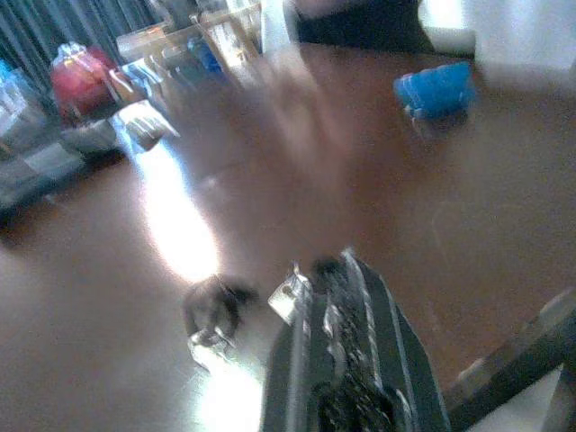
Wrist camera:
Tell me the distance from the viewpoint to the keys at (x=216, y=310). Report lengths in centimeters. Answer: 23.9
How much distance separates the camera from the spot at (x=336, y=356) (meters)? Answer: 0.073
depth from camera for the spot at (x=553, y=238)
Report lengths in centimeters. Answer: 21.6
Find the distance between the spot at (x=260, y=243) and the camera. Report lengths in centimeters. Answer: 29.8
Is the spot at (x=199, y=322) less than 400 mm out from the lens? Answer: Yes
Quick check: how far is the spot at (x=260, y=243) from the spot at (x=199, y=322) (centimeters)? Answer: 8.6
